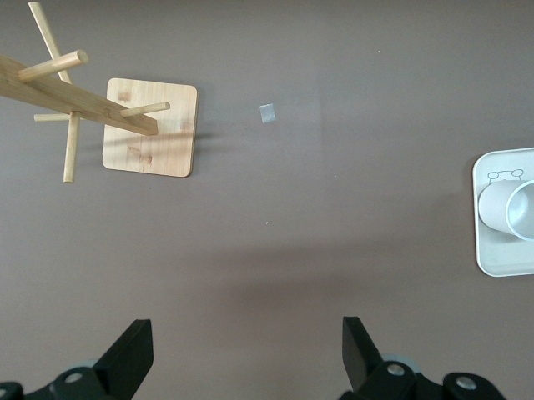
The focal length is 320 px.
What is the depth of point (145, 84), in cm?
56.3
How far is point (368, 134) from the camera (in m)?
0.56
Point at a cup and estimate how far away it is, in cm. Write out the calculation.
Position in the image: (506, 200)
Opposite edges: (506, 180), (506, 232)
Span in the image = 232 - 180 = 52 px
Actual span ≈ 8.6 cm
Depth = focal length * actual span / span in the image = 320 * 8.6 / 52 = 52.9 cm
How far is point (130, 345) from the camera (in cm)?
12.7
